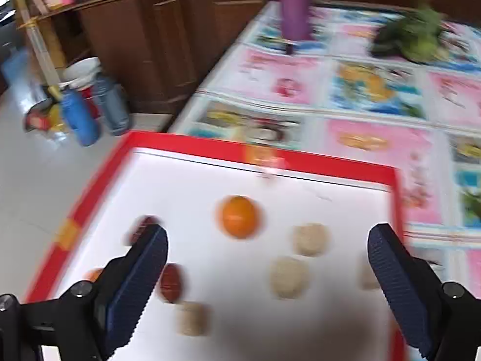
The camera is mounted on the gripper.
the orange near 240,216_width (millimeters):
30
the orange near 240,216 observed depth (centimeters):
21.4
